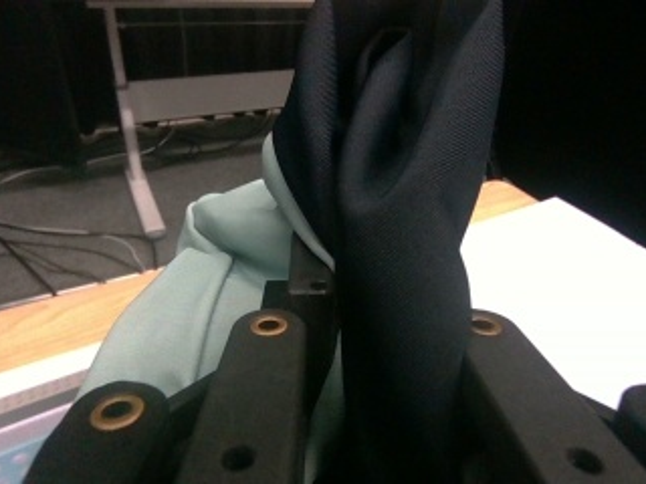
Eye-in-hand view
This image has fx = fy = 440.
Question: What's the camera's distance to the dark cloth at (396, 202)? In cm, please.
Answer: 6.9 cm.

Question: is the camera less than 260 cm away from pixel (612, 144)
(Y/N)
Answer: Y.

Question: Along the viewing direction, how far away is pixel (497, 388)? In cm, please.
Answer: 6.3 cm.

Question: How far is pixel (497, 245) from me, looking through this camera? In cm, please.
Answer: 55.5 cm.

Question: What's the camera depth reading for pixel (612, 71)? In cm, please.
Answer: 107.3 cm.

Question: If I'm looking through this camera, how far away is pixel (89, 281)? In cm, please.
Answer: 127.9 cm.

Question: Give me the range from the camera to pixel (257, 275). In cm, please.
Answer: 12.6 cm.

